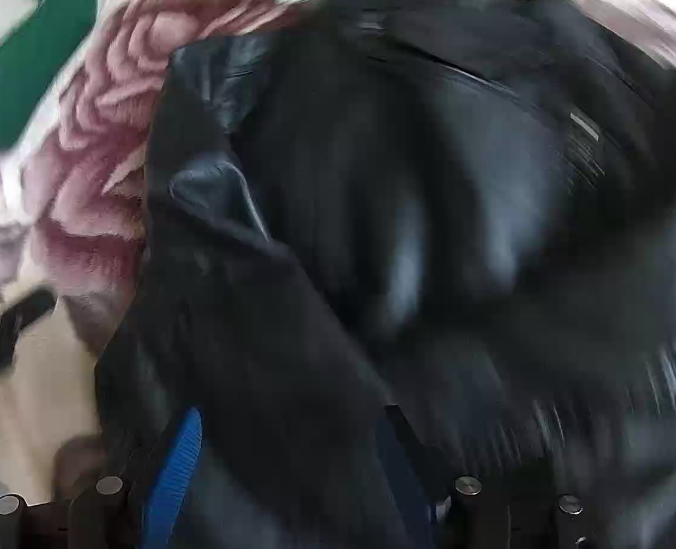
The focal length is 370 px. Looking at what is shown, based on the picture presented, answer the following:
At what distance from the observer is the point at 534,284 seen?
176mm

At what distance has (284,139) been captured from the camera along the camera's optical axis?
0.668ft

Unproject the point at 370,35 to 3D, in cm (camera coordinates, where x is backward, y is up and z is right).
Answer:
(-20.0, 15.0, 2.4)

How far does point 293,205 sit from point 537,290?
0.135 metres

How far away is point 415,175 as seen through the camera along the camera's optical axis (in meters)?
0.184

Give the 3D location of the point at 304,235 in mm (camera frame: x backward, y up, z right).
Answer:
(-192, 20, -17)

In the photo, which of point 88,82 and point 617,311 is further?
point 88,82

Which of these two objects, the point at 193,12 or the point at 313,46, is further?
the point at 193,12

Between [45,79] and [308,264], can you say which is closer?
[308,264]

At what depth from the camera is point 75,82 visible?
13.83 inches

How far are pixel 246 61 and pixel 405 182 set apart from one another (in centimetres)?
13.8

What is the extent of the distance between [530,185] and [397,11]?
135 mm

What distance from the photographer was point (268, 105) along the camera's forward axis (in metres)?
0.214

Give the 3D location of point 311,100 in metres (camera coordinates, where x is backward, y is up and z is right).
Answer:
(-0.204, 0.103, -0.013)

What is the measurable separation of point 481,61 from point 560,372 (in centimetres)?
17.2

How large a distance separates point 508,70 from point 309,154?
0.128 m

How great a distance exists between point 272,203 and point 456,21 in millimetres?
163

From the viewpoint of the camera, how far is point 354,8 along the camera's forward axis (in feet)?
0.677

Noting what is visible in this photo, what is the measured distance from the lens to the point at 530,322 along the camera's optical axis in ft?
0.564

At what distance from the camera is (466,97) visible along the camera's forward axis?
0.585ft

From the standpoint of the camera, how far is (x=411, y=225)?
182mm
